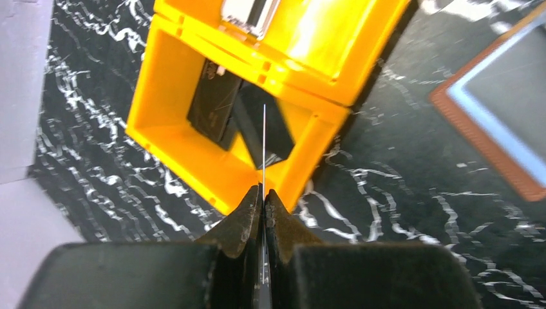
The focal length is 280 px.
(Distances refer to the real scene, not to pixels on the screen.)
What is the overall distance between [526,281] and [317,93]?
21.5cm

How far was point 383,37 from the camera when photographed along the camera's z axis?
0.197 metres

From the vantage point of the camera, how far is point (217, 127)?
0.312m

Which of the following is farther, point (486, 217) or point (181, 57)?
point (181, 57)

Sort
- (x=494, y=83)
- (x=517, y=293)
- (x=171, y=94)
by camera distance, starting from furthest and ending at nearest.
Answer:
1. (x=171, y=94)
2. (x=517, y=293)
3. (x=494, y=83)

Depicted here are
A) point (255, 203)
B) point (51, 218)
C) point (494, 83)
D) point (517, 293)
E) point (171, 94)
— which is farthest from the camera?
point (51, 218)

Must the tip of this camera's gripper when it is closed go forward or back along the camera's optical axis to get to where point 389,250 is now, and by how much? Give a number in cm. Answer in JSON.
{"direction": "back", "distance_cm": 11.7}

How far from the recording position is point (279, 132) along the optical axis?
281 millimetres

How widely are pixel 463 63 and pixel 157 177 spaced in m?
0.369

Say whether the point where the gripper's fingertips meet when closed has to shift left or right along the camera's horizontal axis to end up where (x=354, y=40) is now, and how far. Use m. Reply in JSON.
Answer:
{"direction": "right", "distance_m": 0.063}

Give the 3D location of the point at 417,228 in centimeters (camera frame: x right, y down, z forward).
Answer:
(13.0, 6.2, 24.0)

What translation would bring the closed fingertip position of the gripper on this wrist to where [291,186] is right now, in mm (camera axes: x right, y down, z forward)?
(24, 8, 101)

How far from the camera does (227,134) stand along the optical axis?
1.018 feet

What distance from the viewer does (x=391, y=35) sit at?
0.733 ft

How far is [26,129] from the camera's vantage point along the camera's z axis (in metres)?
0.544

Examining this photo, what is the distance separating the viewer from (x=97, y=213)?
489 mm

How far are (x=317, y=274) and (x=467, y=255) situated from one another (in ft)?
0.852

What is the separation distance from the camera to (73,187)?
1.680 feet

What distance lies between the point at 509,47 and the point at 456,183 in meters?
0.101

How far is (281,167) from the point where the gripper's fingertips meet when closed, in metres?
0.142

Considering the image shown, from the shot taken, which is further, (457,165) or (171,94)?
(171,94)

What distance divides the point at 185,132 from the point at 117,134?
0.168 meters

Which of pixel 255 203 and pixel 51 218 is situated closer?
pixel 255 203

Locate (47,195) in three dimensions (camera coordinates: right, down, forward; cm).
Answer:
(-45.9, 7.9, 57.2)

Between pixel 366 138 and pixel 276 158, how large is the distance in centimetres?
9.1

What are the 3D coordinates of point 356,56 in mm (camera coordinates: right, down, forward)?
(63, -72, 199)

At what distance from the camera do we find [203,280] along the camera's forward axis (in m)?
0.032
